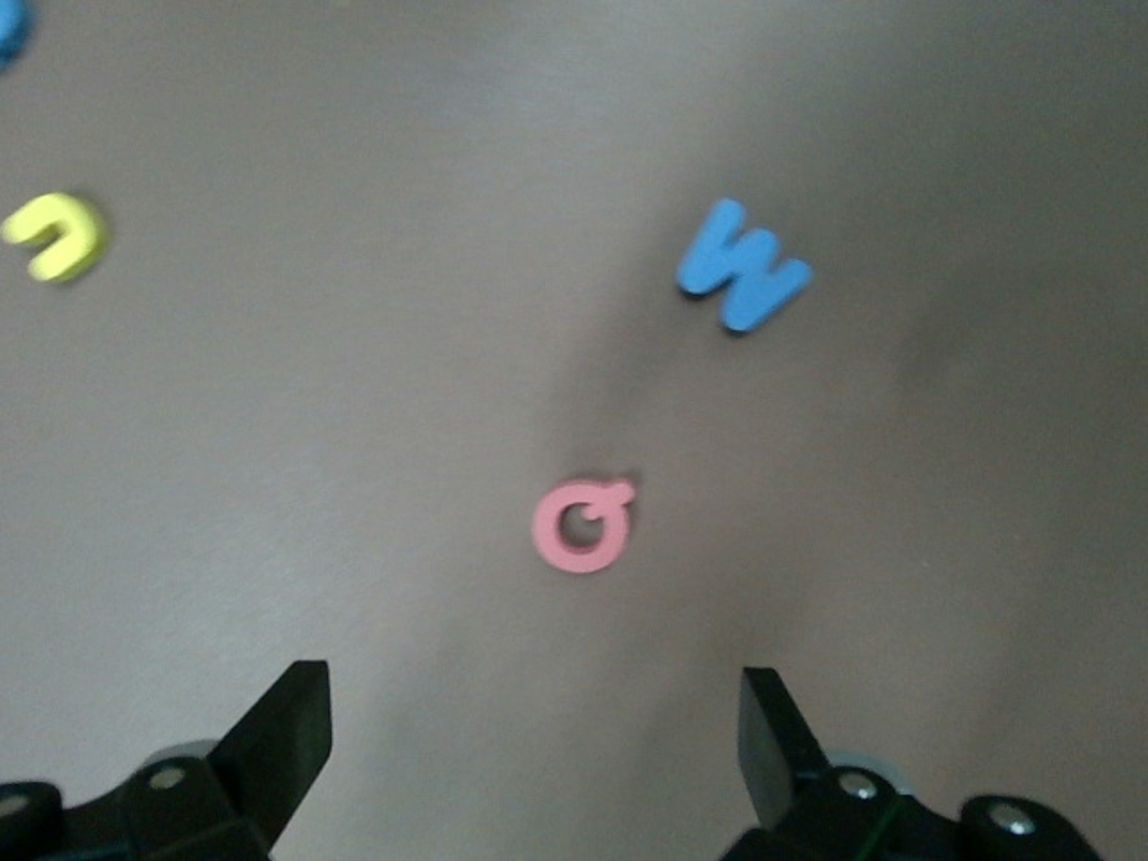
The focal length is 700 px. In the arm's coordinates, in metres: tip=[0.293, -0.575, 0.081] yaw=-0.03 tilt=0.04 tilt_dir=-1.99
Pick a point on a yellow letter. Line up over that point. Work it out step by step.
Yellow letter: pixel (58, 235)
Where the gripper would land: (555, 578)
Gap right in the image ≈ -0.167 m
Gap up in the image ≈ 0.125 m
Image right, in the arm's axes = (cos(yaw), sin(yaw)) = (cos(-0.03), sin(-0.03)) = (1.000, -0.030)
Image up, in the arm's axes = (-sin(yaw), cos(yaw)) = (0.030, 1.000)
Move = gap right * image right + gap up * image up = -0.167 * (1.000, -0.030) + 0.125 * (0.030, 1.000) = (-0.163, 0.130) m
Target = tip + move = (0.293, -0.575) + (-0.163, 0.130) = (0.130, -0.445) m
Distance to move = sqrt((-0.163)^2 + 0.130^2) = 0.208 m
Lined up before moving (within 0.02 m)? 0.208 >= 0.02, so no
